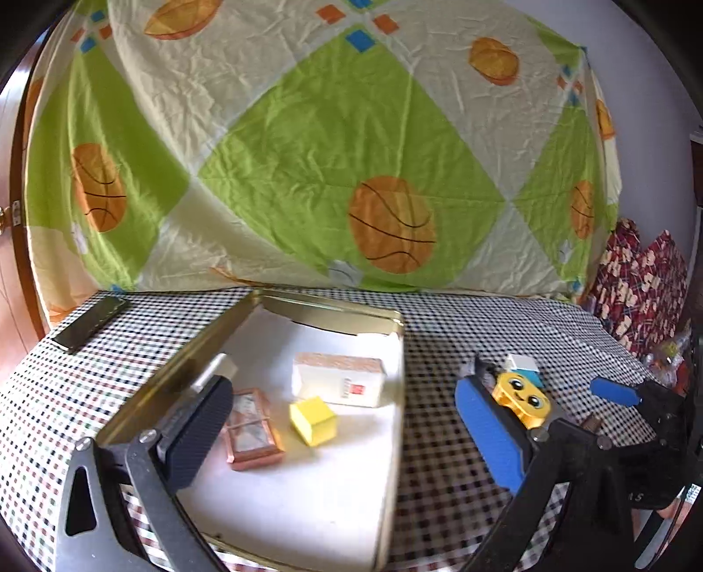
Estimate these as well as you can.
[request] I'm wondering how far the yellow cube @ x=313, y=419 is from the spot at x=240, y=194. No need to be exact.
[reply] about 325 mm
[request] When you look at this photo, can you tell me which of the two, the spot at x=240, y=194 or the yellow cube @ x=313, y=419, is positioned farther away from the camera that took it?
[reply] the spot at x=240, y=194
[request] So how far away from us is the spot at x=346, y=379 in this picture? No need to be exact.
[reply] about 224 mm
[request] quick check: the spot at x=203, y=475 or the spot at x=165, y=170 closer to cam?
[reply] the spot at x=203, y=475
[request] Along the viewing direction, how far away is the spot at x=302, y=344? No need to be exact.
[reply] about 316 mm
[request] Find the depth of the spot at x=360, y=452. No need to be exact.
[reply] about 190 mm
